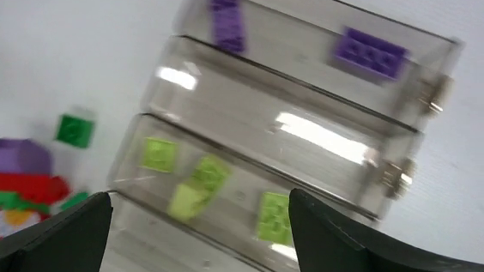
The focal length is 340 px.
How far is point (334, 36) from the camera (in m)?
0.344
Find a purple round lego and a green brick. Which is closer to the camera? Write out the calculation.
Purple round lego: at (9, 155), depth: about 33.3 cm
Green brick: at (75, 132), depth: about 36.7 cm
Comparison: 33.3 < 36.7
Closer: purple round lego
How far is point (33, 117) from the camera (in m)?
0.399
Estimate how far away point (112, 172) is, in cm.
38.0
